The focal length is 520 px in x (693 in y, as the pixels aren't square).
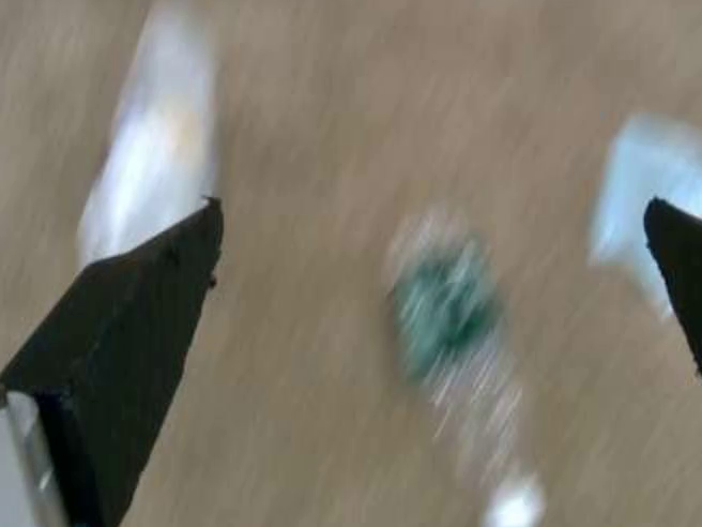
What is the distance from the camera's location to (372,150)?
493mm

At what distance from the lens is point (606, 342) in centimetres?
43.6

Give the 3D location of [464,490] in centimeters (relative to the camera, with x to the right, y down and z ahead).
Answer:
(8.3, 12.2, 37.7)

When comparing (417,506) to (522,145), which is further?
(522,145)

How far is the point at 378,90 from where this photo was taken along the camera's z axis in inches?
20.65

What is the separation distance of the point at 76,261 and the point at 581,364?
1.334 feet

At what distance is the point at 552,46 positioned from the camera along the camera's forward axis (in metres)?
0.58

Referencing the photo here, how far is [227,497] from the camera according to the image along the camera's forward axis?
36.1 cm

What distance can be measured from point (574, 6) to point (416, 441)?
1.540 feet

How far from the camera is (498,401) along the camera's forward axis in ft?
1.33

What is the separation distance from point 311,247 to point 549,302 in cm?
20.9

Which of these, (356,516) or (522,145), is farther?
(522,145)

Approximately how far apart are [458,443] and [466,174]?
0.646 ft

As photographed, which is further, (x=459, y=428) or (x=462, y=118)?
(x=462, y=118)

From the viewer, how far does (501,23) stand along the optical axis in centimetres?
58.8

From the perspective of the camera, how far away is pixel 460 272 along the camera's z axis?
45.0cm

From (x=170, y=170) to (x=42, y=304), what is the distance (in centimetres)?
11.6

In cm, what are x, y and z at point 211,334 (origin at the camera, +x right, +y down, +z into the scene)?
(-10.3, 3.9, 40.4)

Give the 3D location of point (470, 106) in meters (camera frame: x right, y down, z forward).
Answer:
(0.124, -0.122, 0.529)

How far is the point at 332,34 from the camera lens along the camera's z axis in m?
0.55

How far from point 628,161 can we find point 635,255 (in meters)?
0.07
